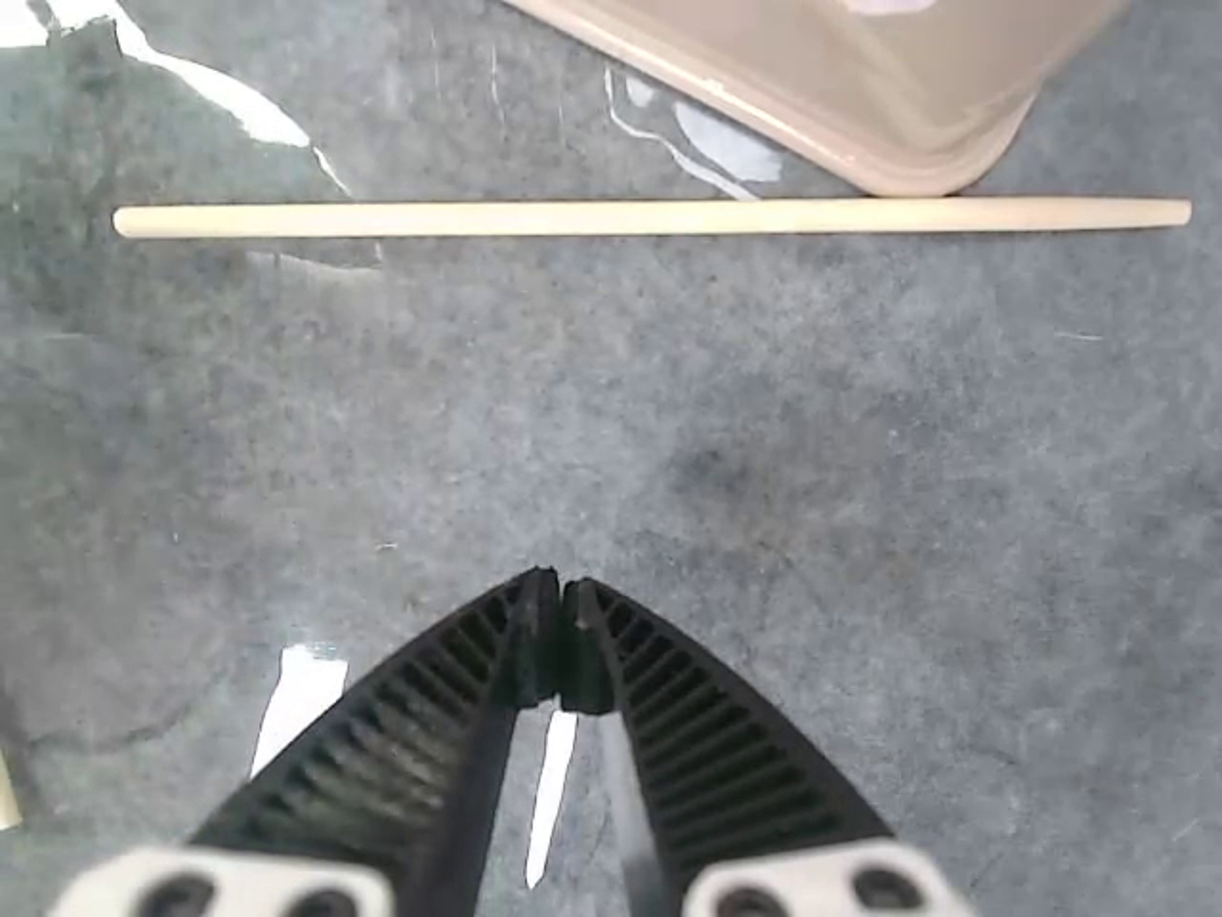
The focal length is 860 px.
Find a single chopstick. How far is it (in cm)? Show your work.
Pixel: (650, 218)
Edge pixels: (113, 223), (1190, 213)
Apparent size = sqrt((1190 - 113)^2 + (223 - 213)^2) = 1077 px
Actual size: about 19.9 cm
Depth = focal length * actual size / apparent size = 860 * 19.9 / 1077 = 15.9 cm
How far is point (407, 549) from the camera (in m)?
0.17
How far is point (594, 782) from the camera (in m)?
0.16
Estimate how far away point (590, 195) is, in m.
0.16
